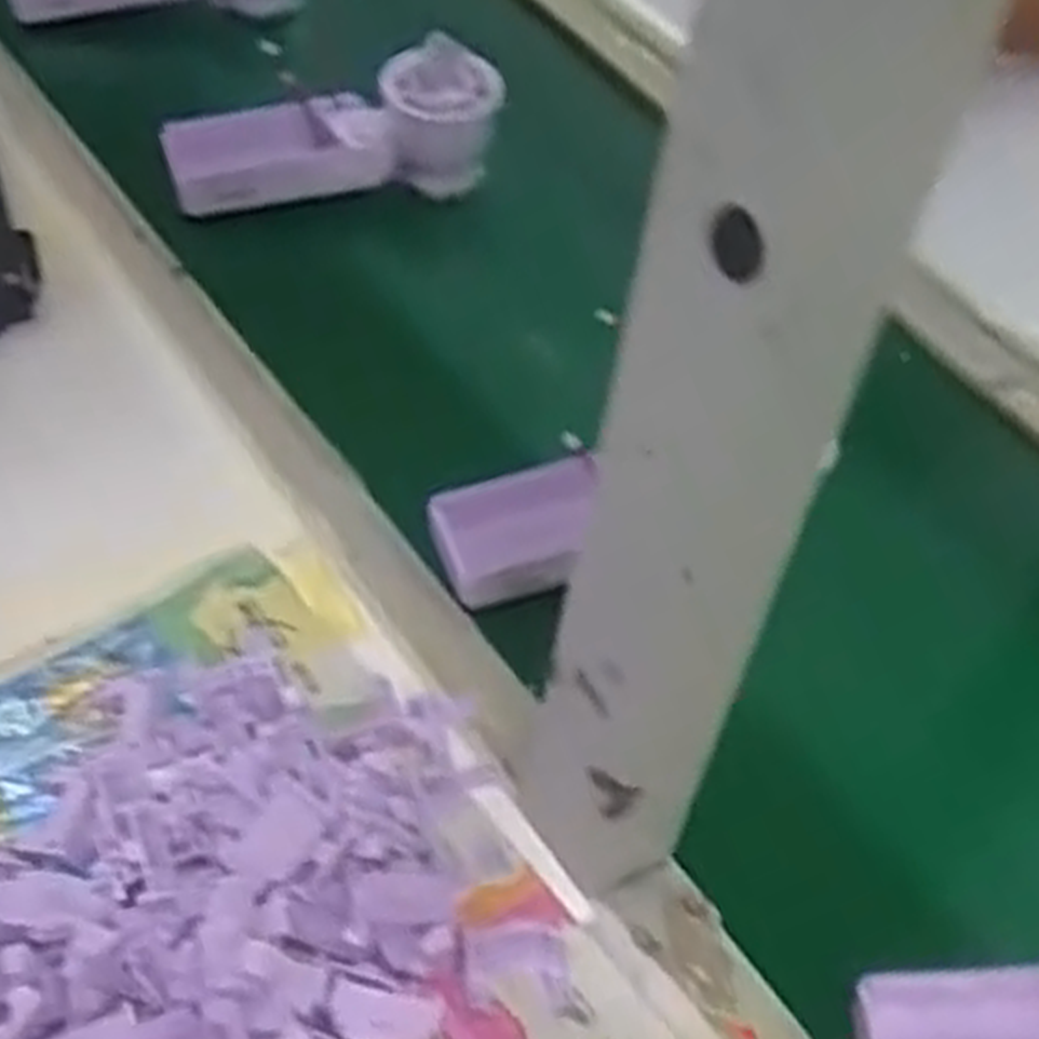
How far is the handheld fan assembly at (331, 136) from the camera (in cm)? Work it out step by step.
Edges: (179, 207), (506, 93)
Actual size ≈ 18.6 cm
Apparent size = √((506 - 179)² + (207 - 93)²) = 346 px
Focal length ≈ 1400 px
Distance from the camera = focal length × actual size / apparent size = 1400 × 18.6 / 346 = 75.3 cm
